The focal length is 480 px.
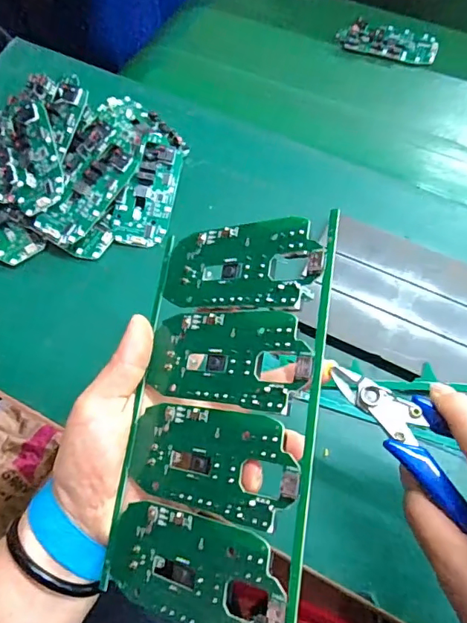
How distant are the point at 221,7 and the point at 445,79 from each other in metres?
0.245

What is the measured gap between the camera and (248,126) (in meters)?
0.451

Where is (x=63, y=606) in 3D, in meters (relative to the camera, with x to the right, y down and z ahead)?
(-0.088, 0.154, 0.250)

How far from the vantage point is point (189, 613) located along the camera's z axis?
0.208 meters

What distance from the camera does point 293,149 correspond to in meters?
0.434

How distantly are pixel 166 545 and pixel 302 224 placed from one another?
16.5 cm

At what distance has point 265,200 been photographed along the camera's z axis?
399 mm

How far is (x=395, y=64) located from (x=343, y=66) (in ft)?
0.163

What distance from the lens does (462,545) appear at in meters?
0.210

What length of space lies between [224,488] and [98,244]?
0.233 m

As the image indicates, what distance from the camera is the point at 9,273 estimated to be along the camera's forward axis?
37.2cm

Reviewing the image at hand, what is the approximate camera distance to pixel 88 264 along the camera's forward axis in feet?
1.231

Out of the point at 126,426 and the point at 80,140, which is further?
the point at 80,140

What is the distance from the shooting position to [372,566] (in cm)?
29.0

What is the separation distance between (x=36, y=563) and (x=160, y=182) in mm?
280

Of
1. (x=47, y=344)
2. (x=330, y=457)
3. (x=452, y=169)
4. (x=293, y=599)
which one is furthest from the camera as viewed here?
(x=452, y=169)

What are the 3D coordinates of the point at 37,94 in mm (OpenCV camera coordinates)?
(-158, -175, 387)

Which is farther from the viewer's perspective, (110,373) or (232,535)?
(110,373)

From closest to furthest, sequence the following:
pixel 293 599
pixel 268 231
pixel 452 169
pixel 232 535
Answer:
pixel 293 599
pixel 232 535
pixel 268 231
pixel 452 169

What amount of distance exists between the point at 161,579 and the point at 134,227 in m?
0.254

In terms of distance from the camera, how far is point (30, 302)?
14.27 inches

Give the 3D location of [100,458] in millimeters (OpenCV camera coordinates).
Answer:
(-67, 74, 243)

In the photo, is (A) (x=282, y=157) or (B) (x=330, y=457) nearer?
(B) (x=330, y=457)
